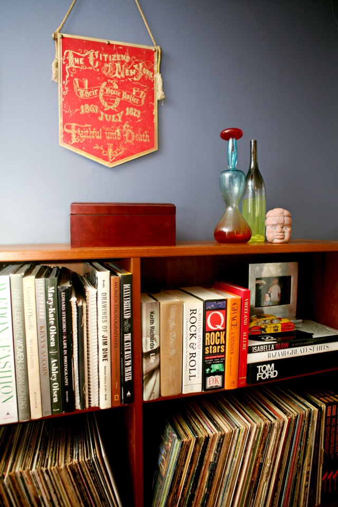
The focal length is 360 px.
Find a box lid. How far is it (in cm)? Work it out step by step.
Location: (122, 208)
Endpoints: (70, 207), (175, 208)
Size in the image = √((175 − 70)² + (208 − 207)²) = 105 px
Real size ≈ 24.7 cm
Distance from the camera = focal length × real size ÷ size in the image = 360 × 24.7 ÷ 105 = 84.7 cm
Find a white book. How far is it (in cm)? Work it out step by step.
Location: (20, 342)
Endpoints: (17, 269), (24, 420)
Size in the image = √((24 − 17)² + (420 − 269)²) = 151 px
Real size ≈ 32.0 cm
Distance from the camera = focal length × real size ÷ size in the image = 360 × 32.0 ÷ 151 = 76.3 cm
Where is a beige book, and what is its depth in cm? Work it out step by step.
Location: (170, 344)
Endpoints: (168, 294), (171, 395)
Size in the image = √((171 − 168)² + (395 − 294)²) = 101 px
Real size ≈ 24.2 cm
Distance from the camera = focal length × real size ÷ size in the image = 360 × 24.2 ÷ 101 = 86.3 cm
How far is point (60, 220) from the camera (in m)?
1.05
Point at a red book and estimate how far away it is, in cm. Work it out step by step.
Location: (243, 325)
Endpoints: (234, 283), (245, 385)
Size in the image = √((245 − 234)² + (385 − 283)²) = 103 px
Real size ≈ 25.6 cm
Distance from the camera = focal length × real size ÷ size in the image = 360 × 25.6 ÷ 103 = 89.5 cm
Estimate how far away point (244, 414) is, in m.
0.97
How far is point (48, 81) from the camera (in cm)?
100.9
